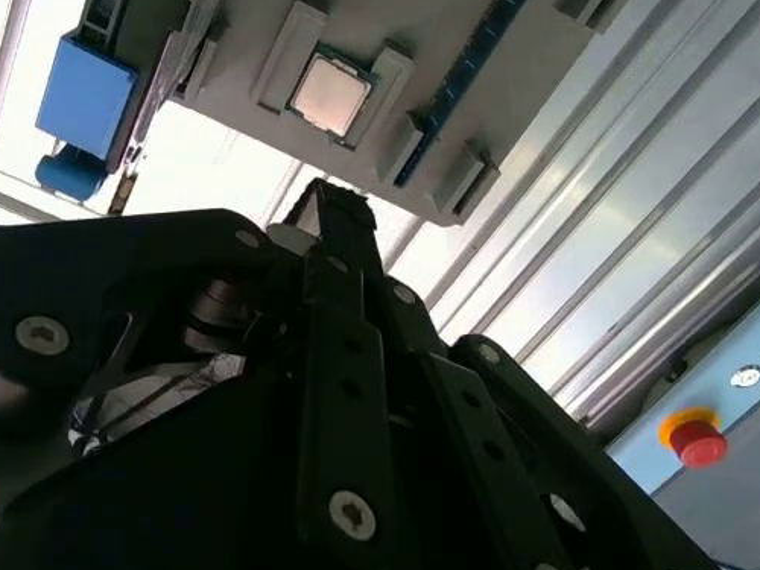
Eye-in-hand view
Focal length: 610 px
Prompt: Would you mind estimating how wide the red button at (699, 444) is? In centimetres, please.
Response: 3.1

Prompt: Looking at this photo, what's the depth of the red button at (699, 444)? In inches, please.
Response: 14.4

